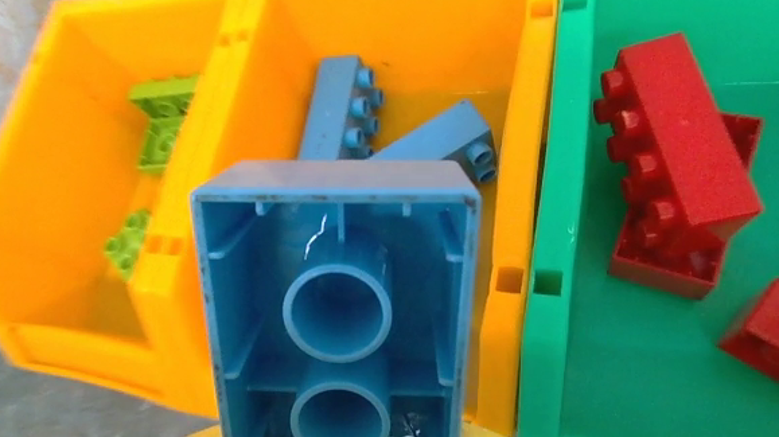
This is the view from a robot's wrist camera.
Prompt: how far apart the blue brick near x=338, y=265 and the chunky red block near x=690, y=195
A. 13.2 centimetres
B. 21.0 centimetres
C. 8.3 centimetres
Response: A

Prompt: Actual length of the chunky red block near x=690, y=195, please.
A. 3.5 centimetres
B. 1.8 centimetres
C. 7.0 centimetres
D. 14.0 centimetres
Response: C

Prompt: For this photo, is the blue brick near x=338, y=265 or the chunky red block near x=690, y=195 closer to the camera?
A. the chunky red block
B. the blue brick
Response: B

